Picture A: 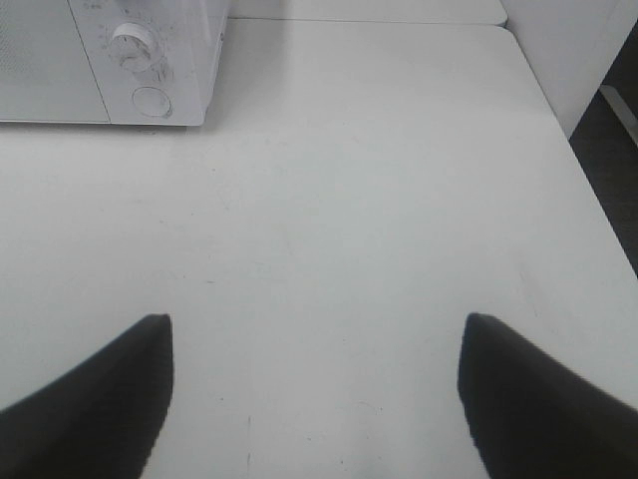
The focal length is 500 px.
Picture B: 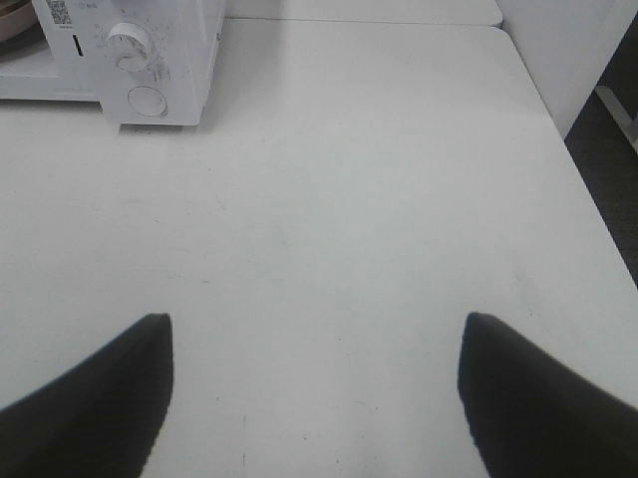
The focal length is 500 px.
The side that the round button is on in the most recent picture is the left.
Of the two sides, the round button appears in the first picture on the left.
